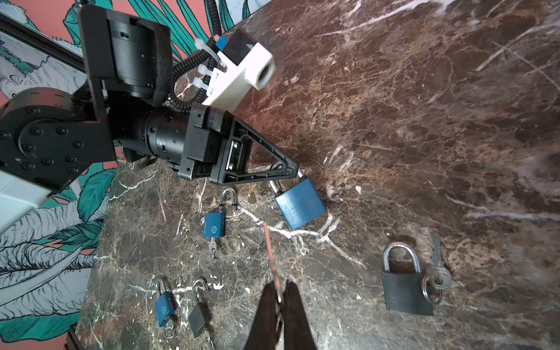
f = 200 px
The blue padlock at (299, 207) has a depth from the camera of 21.5 cm.
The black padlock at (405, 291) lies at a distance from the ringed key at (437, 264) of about 3.3 cm.
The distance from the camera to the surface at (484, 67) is 16.7 cm.
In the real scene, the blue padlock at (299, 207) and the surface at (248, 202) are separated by 9.7 cm, point to point.
